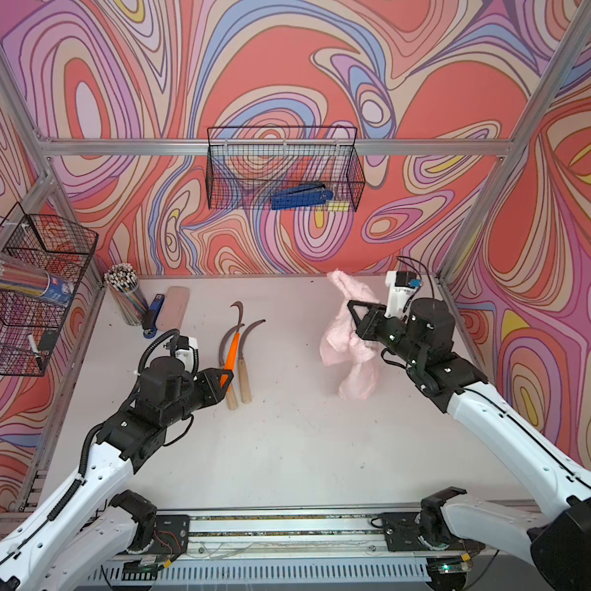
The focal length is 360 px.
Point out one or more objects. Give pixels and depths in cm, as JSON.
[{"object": "cup of pencils", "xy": [122, 280], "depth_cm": 96.6}, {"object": "yellow item in basket", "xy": [334, 207], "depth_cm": 86.0}, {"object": "blue stapler", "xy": [157, 300], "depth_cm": 111.7}, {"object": "blue tool in basket", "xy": [318, 194], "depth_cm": 87.5}]
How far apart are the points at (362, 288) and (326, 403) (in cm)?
34.6
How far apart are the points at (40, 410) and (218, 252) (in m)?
0.681
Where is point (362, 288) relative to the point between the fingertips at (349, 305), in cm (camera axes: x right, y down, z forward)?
2.4, -3.5, -1.6
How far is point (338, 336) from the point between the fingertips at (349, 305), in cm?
7.8
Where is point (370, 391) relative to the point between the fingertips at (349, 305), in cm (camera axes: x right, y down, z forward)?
5.4, 19.2, 3.1
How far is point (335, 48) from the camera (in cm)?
77.5
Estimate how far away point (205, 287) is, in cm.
124.2
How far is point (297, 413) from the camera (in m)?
0.922
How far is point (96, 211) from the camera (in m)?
1.069
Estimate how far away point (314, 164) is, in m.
0.988
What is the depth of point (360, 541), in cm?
74.4
